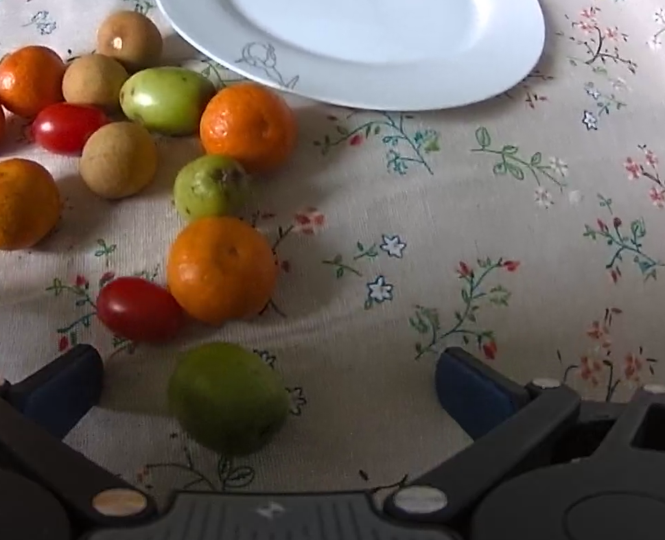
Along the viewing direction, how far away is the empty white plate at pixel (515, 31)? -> Its depth is about 22.4 cm.
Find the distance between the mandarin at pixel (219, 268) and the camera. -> Approximately 13.9 cm.
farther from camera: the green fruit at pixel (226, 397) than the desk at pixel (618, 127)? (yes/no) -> No
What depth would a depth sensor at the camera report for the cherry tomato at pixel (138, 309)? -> Looks like 14.2 cm.
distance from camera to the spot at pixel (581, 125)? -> It's roughly 21.4 cm from the lens.
